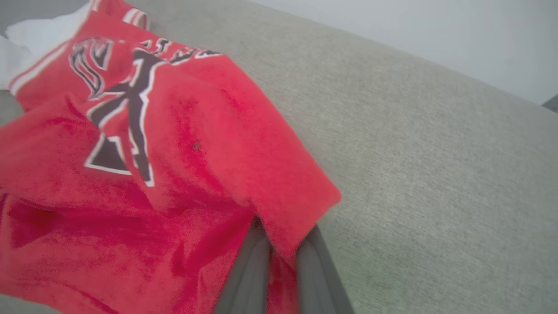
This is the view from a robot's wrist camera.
point (474, 276) depth:
15.0 cm.
measured depth of point (303, 83):
22.4 cm.
measured depth of point (383, 124):
20.3 cm.
point (326, 32) vs point (492, 155) nearer camera:
Point (492, 155).
point (508, 191) range from camera:
17.9 cm.
point (444, 211) distance from lens:
16.8 cm.
